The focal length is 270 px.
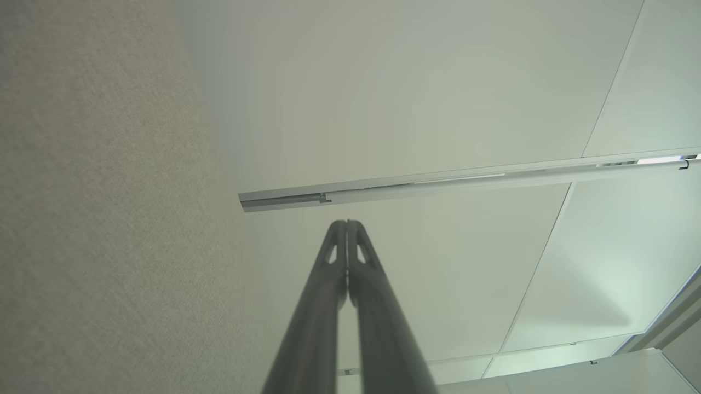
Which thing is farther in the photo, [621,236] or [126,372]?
[621,236]

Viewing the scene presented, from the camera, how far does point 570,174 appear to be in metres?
0.803

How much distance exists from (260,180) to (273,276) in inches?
14.69

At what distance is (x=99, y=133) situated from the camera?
171mm

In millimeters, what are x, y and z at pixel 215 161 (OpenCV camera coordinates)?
(-183, -60, 355)

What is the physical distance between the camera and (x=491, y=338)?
1209 mm

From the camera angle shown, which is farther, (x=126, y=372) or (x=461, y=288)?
(x=461, y=288)

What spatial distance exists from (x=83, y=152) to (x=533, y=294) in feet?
4.454

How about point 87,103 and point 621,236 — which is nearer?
point 87,103

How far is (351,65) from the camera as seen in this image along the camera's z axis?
0.607 meters

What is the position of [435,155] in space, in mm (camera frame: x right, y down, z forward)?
(232, -142, 748)

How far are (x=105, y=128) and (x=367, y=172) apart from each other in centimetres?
62.4

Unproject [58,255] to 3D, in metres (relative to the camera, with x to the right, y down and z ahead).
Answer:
(-0.159, 0.027, 0.136)

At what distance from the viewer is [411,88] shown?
64.7 centimetres

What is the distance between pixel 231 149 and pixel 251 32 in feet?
0.897

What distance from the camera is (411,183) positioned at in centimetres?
80.3

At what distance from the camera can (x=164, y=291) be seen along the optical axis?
0.712 ft

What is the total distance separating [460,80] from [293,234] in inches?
24.99

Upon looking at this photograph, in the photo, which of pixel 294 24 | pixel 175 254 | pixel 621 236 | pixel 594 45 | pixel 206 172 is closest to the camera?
pixel 175 254

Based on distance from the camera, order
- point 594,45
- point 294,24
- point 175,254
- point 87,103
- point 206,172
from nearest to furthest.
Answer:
point 87,103
point 175,254
point 206,172
point 294,24
point 594,45

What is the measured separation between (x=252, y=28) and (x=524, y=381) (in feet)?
6.206

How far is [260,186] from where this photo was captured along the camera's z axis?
0.754 metres

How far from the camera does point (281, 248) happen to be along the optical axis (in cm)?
88.3
